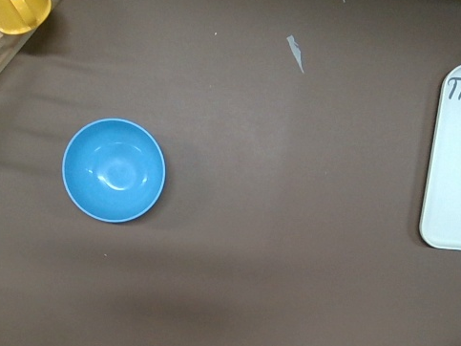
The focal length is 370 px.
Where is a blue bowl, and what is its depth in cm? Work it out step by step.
Pixel: (114, 167)
Edge pixels: (113, 118), (113, 222)
Size in pixels = 222 - 118 = 104 px
Real size ≈ 13.6 cm
Distance from the camera = focal length · real size / size in pixels = 370 · 13.6 / 104 = 48.4 cm
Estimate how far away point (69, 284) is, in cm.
55.0
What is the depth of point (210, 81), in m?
0.518
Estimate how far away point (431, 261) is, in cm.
55.6
